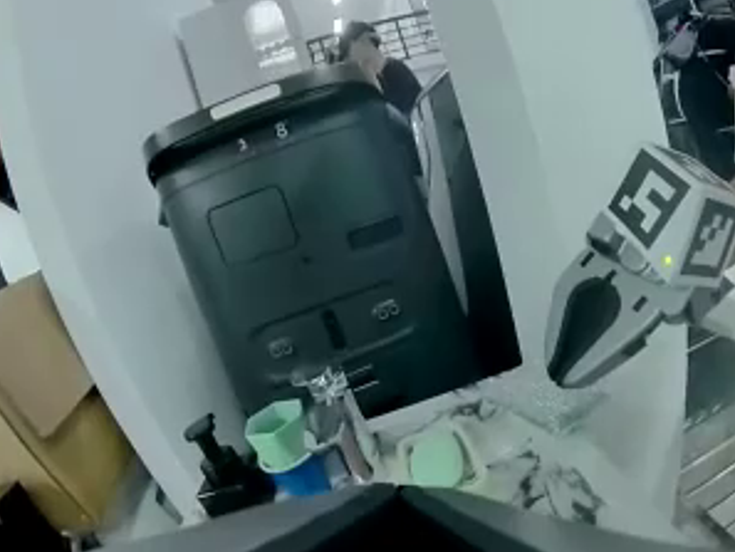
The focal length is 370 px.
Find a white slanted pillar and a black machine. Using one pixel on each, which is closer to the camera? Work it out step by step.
White slanted pillar: pixel (171, 8), depth ≈ 142.1 cm
Black machine: pixel (308, 263), depth ≈ 72.6 cm
Comparison: 72.6 < 142.1
Closer to the camera: black machine
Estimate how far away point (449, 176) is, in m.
1.081
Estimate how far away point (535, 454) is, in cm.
39.8
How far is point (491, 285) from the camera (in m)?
1.079
